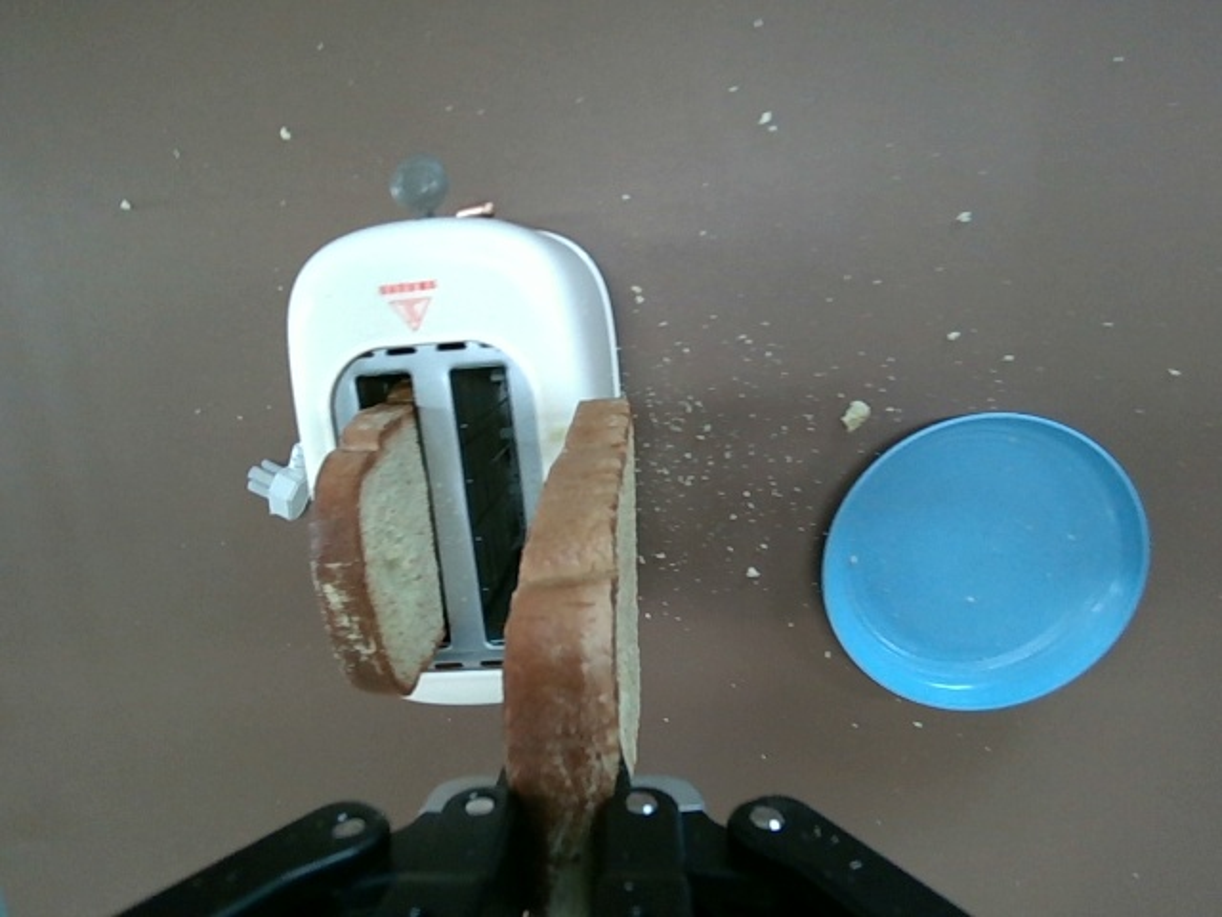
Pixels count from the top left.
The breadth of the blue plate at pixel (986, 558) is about 198mm.
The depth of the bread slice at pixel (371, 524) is 267mm.
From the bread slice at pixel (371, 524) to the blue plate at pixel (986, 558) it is 391mm.
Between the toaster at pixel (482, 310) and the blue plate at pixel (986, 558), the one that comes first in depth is the toaster.
